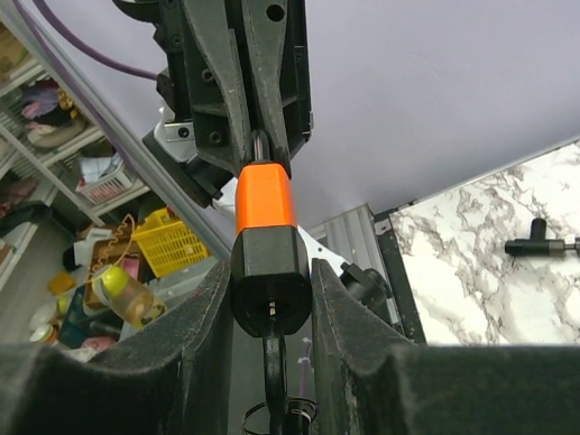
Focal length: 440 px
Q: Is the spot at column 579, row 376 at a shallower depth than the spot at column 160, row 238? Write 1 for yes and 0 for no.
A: 1
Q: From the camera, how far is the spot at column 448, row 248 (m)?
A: 0.708
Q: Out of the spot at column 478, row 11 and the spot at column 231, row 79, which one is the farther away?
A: spot at column 478, row 11
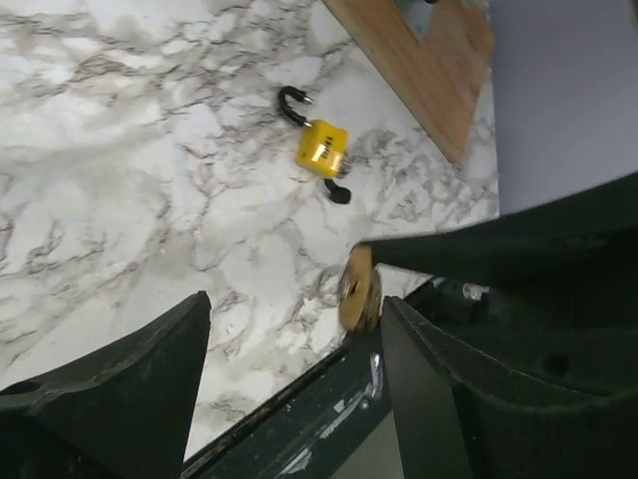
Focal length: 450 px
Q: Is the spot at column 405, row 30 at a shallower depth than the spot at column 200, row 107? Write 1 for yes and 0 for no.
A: 0
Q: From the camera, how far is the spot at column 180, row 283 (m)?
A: 0.347
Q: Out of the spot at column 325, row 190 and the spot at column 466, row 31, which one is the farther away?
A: spot at column 466, row 31
